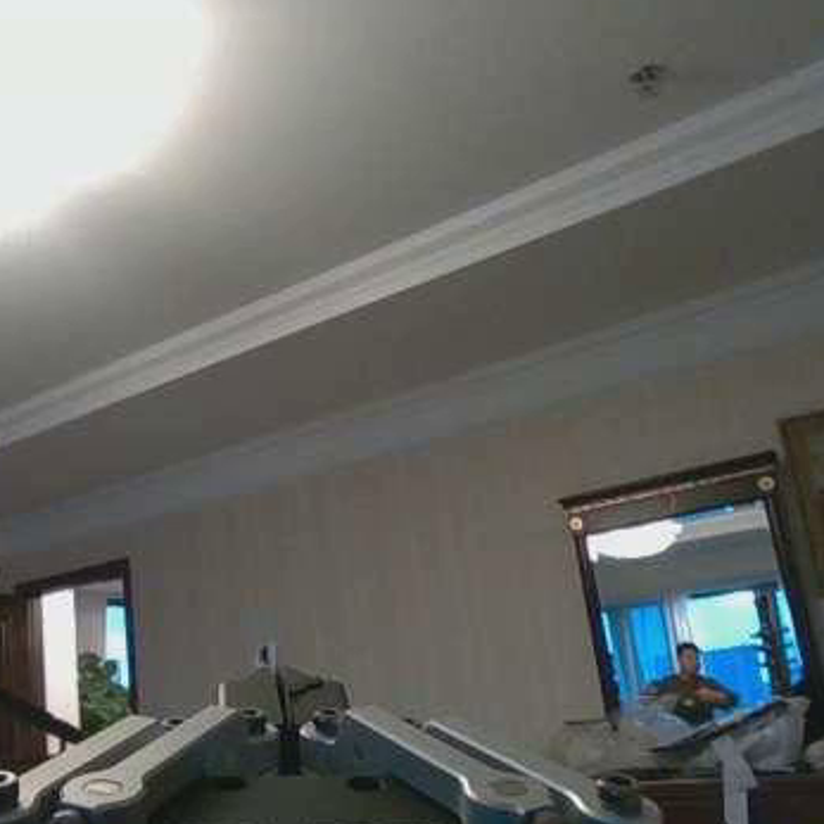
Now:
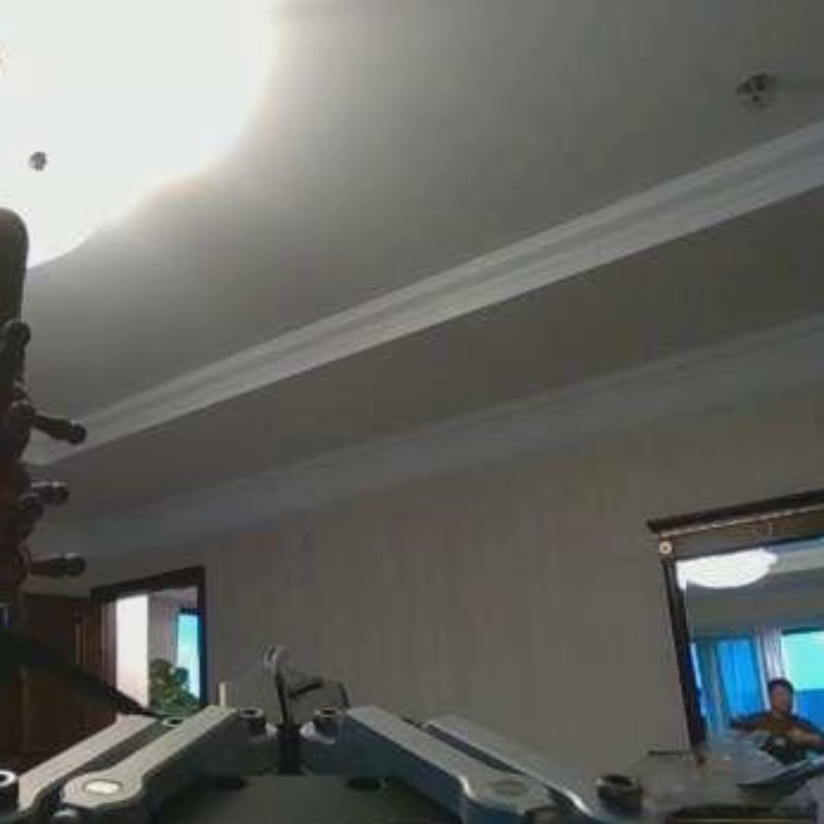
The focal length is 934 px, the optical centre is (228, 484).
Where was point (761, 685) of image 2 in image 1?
[670, 648]
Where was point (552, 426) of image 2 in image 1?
[465, 408]
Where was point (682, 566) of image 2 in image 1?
[593, 540]
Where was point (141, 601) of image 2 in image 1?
[67, 596]
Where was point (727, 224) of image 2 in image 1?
[624, 208]
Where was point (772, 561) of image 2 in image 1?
[678, 531]
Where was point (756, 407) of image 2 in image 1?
[657, 384]
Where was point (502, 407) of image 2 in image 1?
[416, 390]
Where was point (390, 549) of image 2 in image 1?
[313, 534]
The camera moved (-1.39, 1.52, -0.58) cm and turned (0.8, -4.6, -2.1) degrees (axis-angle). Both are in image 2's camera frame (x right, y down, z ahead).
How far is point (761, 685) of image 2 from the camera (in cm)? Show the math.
Match in image 1: (670, 648)
Lens distortion: small
Without the rotation = (670, 648) rotated by (-0.8, 4.6, 2.1) degrees = (760, 687)
Disparity in y = 687 − 685 = 2 px, too small to triangulate
Depth ≈ 316.0 cm
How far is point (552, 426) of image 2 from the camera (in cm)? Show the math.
Match in image 1: (465, 408)
Lens distortion: small
Without the rotation = (465, 408) rotated by (-0.8, 4.6, 2.1) degrees = (549, 430)
Disparity in y = 430 − 426 = 4 px, too small to triangulate
Depth ≈ 389.1 cm
